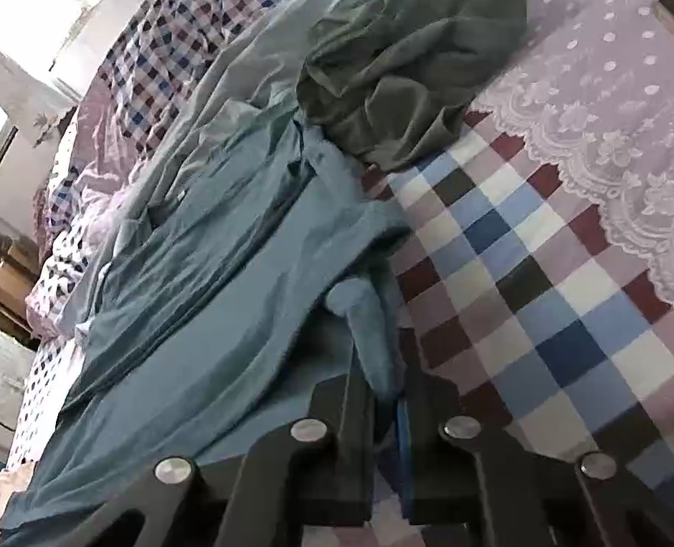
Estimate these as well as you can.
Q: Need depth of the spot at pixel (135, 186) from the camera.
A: about 31.7 inches
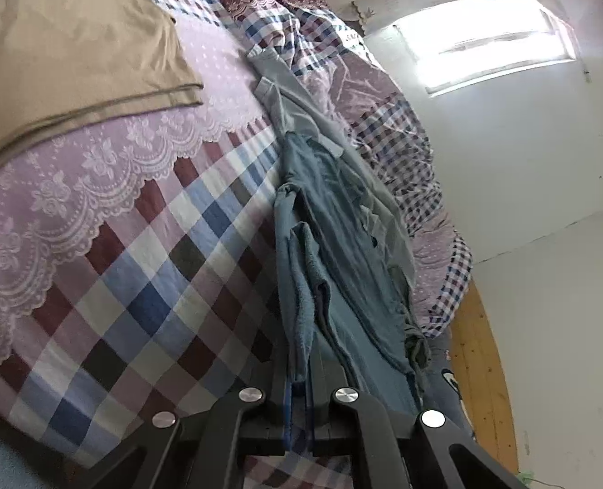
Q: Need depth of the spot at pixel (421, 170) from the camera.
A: about 41.4 inches
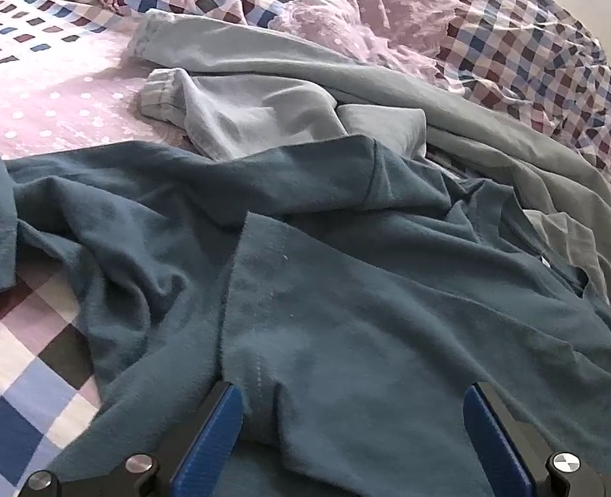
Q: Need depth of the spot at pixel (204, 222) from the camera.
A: about 8.2 inches
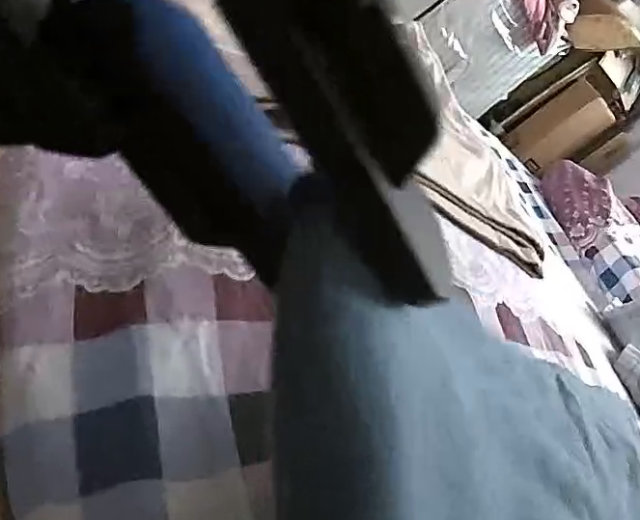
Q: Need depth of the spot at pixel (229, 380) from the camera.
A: about 6.8 inches
